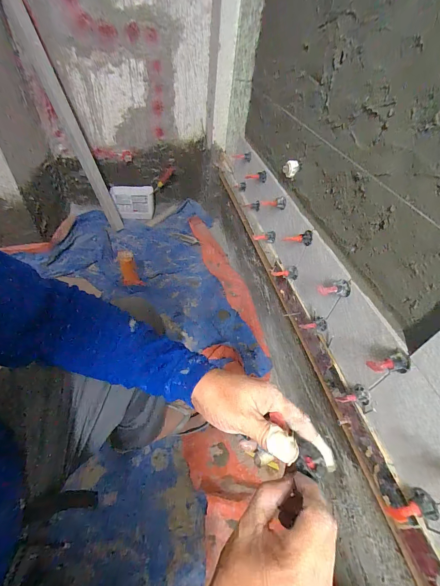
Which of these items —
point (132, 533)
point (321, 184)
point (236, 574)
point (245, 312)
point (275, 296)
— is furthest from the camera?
point (245, 312)

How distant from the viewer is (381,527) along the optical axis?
1.585 ft

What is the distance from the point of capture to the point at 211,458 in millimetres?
735

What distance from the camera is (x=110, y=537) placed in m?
0.612

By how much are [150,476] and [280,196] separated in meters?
0.792

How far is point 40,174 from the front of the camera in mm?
1225

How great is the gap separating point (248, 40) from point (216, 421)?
1.138 metres

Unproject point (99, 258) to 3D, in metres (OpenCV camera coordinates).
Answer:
(-0.538, -0.155, 1.204)

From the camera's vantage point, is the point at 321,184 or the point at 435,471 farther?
the point at 321,184

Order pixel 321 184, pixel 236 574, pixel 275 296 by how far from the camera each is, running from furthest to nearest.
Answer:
pixel 275 296 > pixel 321 184 > pixel 236 574

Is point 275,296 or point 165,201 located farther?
point 165,201

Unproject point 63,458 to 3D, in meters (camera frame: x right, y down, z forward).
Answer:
(-0.237, 0.250, 0.408)

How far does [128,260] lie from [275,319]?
573 millimetres

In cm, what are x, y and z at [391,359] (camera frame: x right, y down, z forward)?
(23.4, 9.1, 36.9)

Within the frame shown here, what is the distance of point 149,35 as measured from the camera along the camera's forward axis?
1042 mm

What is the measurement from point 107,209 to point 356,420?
1.404 m

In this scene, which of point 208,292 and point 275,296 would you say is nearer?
point 275,296

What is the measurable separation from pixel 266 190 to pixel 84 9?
3.380 feet

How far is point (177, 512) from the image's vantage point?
25.62 inches

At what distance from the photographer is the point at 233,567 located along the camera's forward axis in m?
0.214

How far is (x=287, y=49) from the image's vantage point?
591 millimetres

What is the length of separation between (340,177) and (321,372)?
38.8 cm

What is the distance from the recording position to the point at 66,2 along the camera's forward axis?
0.978 m
